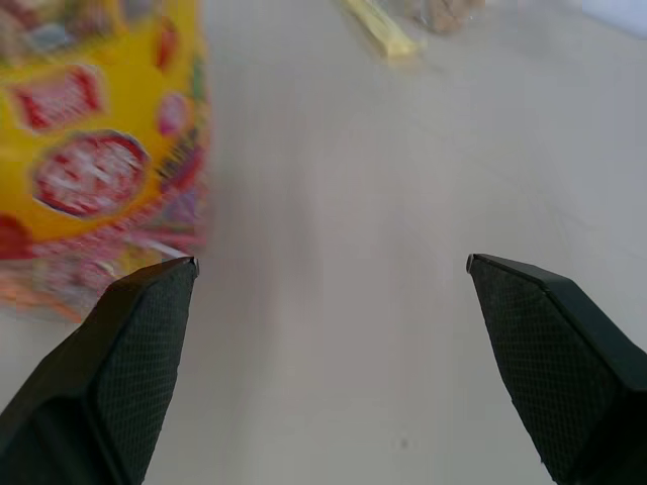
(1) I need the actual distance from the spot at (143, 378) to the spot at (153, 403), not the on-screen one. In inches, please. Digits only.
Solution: 0.3
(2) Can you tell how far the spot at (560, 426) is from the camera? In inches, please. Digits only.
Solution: 2.7
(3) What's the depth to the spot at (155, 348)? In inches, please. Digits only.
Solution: 2.9
